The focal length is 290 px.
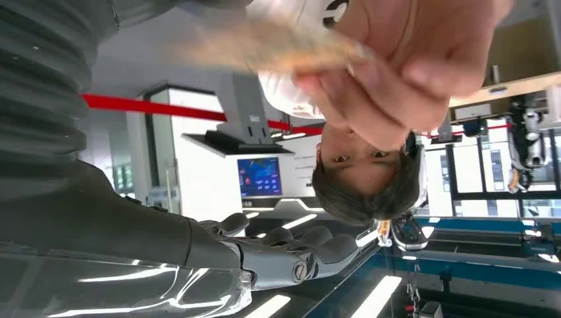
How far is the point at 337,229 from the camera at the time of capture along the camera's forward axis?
7.88 meters
